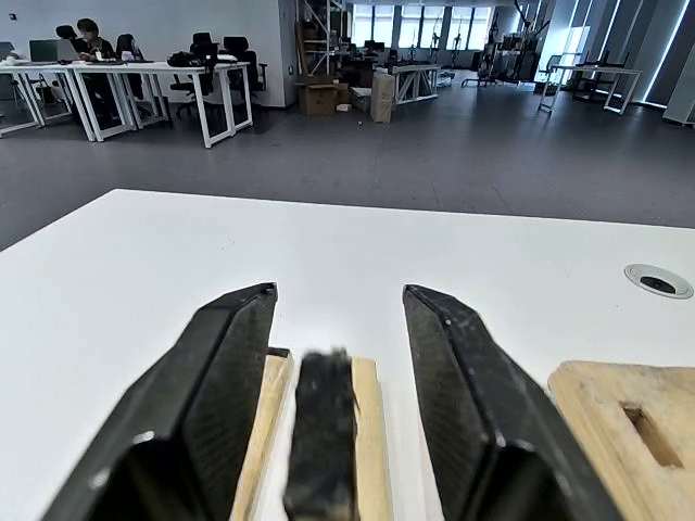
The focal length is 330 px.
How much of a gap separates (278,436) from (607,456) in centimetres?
17.8

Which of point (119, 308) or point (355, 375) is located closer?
point (355, 375)

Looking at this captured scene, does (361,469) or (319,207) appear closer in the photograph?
(361,469)

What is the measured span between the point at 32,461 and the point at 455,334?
0.822ft

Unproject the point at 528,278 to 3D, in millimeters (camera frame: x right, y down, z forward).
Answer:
(182, -1, 335)

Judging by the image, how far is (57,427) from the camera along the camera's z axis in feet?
0.655

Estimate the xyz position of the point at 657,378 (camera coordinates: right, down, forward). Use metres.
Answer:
(0.191, 0.062, 0.203)

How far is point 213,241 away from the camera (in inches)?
15.22

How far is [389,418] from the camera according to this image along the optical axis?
207mm

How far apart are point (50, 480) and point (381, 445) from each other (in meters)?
0.181

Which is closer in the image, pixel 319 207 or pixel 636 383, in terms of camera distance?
pixel 636 383

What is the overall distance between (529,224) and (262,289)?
439mm

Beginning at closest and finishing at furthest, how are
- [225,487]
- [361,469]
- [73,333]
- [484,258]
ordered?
[225,487], [361,469], [73,333], [484,258]

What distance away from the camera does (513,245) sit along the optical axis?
15.27 inches

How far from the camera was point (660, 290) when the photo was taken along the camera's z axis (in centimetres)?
32.3

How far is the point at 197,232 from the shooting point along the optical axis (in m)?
0.404

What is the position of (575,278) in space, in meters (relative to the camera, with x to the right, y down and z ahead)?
(0.231, -0.001, 0.337)

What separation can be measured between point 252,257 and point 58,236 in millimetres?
244

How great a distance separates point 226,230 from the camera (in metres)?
0.407

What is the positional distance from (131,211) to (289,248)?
24.7 cm

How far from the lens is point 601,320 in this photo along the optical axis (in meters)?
0.286

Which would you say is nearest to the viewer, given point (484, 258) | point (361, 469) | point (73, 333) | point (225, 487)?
point (225, 487)

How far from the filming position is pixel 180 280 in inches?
12.72
